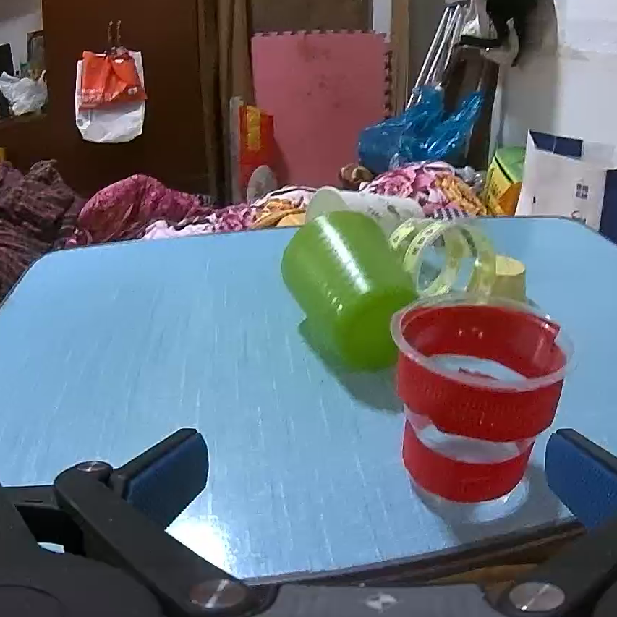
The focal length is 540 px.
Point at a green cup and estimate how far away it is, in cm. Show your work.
Pixel: (345, 276)
Edges: (307, 318), (400, 262)
Apparent size = sqrt((400 - 307)^2 + (318 - 262)^2) = 109 px
True size: about 6.4 cm
Distance from the camera = focal length * true size / apparent size = 540 * 6.4 / 109 = 31.7 cm
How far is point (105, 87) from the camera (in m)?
2.058
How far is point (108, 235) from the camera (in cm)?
117.5
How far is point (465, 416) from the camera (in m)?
0.193
